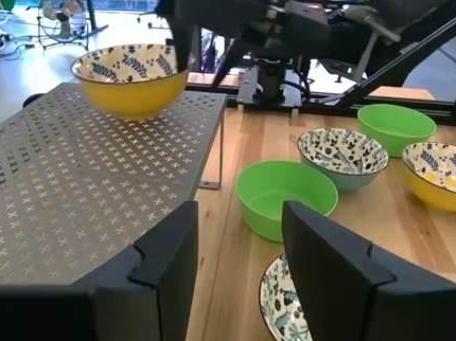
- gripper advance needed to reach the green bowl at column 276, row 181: 32.9 cm
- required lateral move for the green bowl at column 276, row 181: right
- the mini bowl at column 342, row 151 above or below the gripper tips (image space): above
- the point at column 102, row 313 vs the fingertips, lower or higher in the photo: lower
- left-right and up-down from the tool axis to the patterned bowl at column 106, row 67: left: 12.9 cm, up: 2.1 cm
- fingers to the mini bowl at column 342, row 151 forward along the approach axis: 39.4 cm
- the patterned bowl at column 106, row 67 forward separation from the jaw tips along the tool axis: 30.3 cm
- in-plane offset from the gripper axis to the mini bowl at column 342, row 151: right: 18.5 cm, down: 11.1 cm
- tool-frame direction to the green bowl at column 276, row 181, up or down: down
